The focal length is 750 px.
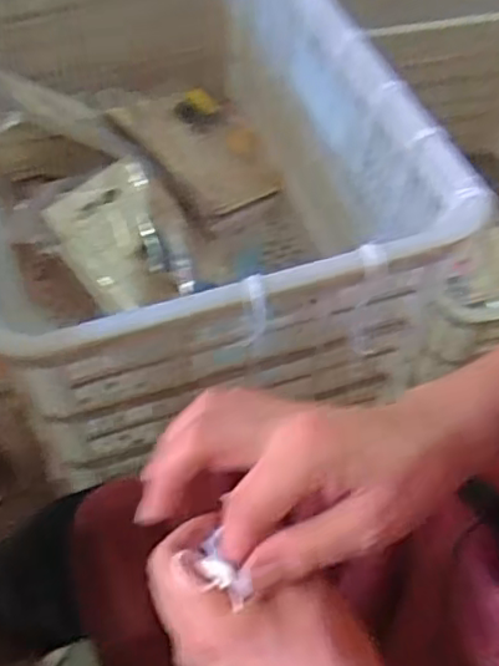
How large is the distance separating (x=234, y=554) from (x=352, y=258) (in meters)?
0.282

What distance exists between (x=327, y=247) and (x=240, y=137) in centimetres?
19.5

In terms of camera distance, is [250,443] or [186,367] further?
[186,367]

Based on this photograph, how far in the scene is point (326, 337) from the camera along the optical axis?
672 mm

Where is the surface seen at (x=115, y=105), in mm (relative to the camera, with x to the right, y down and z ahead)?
(-186, -313, 1006)

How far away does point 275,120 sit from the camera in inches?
40.31

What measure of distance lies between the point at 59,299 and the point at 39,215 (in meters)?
0.104

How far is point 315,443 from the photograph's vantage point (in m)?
0.353

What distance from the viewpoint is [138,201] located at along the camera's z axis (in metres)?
0.922

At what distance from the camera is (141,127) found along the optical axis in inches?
38.87

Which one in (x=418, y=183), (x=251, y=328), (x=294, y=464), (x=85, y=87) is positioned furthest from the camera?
(x=85, y=87)

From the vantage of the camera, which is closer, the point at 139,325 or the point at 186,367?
the point at 139,325

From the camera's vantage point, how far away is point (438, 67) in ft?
4.436

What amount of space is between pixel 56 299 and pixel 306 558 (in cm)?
62.6

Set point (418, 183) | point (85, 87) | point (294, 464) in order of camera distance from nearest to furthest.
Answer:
1. point (294, 464)
2. point (418, 183)
3. point (85, 87)

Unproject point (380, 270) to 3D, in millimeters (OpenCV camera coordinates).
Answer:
(101, -49, 596)

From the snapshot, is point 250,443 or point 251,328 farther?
point 251,328

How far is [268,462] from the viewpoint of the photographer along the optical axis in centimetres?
35.5

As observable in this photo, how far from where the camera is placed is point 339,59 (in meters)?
0.761

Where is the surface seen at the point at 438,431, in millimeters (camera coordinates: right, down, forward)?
(90, 47, 369)

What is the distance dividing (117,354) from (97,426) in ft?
0.374

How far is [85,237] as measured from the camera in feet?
2.944

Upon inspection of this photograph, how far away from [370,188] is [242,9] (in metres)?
0.364
